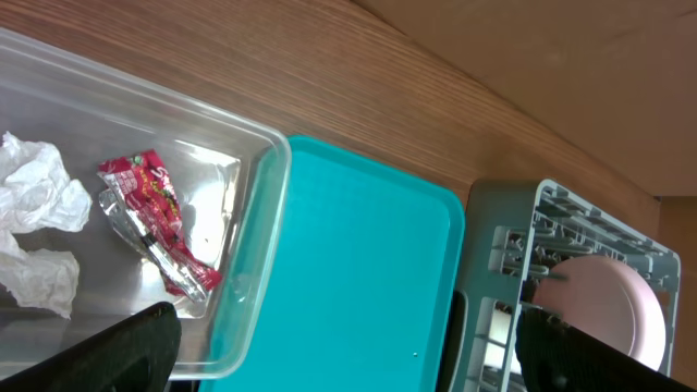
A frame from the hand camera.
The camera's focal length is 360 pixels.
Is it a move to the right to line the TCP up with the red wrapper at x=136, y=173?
No
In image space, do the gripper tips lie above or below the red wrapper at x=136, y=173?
Below
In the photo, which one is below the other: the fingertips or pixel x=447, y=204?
The fingertips
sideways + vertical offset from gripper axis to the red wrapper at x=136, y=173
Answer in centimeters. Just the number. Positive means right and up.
-17.3, -3.7
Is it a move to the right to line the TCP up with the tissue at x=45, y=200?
No
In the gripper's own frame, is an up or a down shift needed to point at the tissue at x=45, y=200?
down
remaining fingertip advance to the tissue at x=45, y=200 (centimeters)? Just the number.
16.3
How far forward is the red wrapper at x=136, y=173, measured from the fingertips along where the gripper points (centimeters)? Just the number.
19.4
